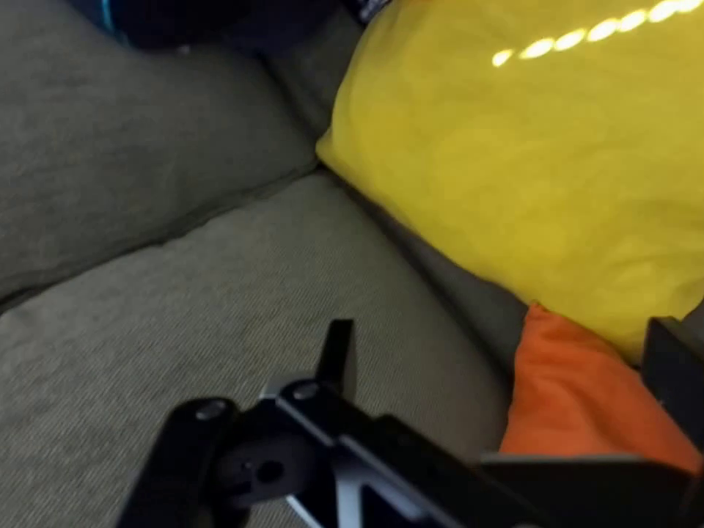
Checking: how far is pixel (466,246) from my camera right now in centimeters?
~50.5 cm
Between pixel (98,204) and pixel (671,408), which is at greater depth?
Pixel (98,204)
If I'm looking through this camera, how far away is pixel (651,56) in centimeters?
~39.6 cm
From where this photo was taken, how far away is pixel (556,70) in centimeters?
~42.9 cm
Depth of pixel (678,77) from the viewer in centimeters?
~38.8 cm
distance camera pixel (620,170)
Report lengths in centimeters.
~41.5 cm
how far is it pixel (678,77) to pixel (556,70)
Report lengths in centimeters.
~9.1 cm
